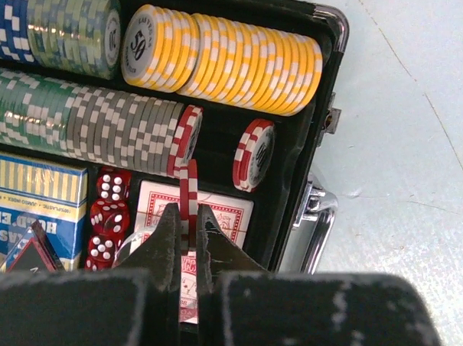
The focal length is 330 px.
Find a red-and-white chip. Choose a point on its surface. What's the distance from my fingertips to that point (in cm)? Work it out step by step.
Where the fingertips would meet: pixel (191, 209), depth ≈ 14.9 cm
Red-and-white chip: pixel (254, 153), depth ≈ 16.5 cm
Ahead = object depth - fingertip depth = 16.5 - 14.9 = 1.6 cm
Right of the fingertips ≈ 3.1 cm
Down from the fingertips ≈ -2.6 cm
Straight-line distance = √(ahead² + right² + down²) = √(1.6² + 3.1² + (-2.6)²) = 4.4 cm
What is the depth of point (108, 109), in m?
0.16
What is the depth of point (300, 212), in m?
0.18
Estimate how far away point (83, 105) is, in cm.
15.8
